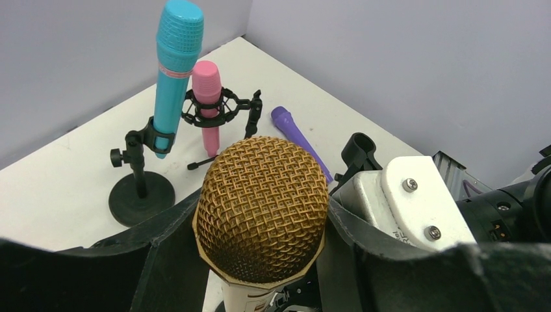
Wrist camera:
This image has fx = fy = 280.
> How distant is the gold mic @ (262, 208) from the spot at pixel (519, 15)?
Measured in 3D, the distance from the spot at pixel (519, 15) to the gold mic @ (262, 208) is 78.3 cm.
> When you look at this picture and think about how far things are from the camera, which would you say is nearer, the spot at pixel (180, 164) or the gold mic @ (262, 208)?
Between the spot at pixel (180, 164) and the gold mic @ (262, 208), the one more in the foreground is the gold mic @ (262, 208).
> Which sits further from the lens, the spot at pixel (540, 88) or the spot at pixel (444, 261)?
When the spot at pixel (444, 261) and the spot at pixel (540, 88) are compared by camera distance, the farther is the spot at pixel (540, 88).
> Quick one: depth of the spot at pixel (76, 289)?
The spot at pixel (76, 289) has a depth from the camera of 4.9 cm.
